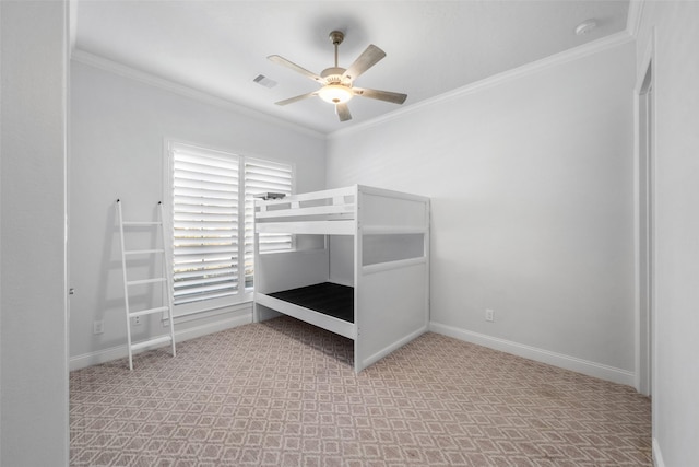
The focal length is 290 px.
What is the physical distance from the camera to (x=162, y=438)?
1.70 meters

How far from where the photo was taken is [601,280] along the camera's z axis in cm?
233

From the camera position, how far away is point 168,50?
8.04 feet

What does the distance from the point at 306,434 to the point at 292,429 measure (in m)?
0.10

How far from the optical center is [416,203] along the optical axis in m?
3.18

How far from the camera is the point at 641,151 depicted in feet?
6.87

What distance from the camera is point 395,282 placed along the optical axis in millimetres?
2865

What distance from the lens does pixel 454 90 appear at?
3.10 meters

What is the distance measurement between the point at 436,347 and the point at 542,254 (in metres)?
1.34

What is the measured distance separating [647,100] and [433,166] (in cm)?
174

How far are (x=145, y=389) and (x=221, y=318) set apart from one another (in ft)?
4.04

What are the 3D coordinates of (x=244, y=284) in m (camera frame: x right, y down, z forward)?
(-1.32, 0.64, 3.61)

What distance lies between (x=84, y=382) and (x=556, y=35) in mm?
4578

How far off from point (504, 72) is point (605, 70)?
0.77 m

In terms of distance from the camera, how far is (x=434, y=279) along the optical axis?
131 inches

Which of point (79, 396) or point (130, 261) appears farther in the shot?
point (130, 261)

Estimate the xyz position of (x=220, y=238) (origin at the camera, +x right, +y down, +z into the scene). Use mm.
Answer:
(-1518, 64, 3371)

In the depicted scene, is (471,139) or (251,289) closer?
(471,139)

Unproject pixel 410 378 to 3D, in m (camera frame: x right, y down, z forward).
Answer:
(0.50, 1.19, 2.35)

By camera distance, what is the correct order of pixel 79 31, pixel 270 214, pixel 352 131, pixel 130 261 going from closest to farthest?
pixel 79 31 < pixel 130 261 < pixel 270 214 < pixel 352 131

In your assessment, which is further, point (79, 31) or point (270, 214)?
point (270, 214)

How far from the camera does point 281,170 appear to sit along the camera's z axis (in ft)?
13.2

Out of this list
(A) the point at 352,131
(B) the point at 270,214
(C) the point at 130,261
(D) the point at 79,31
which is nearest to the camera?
(D) the point at 79,31
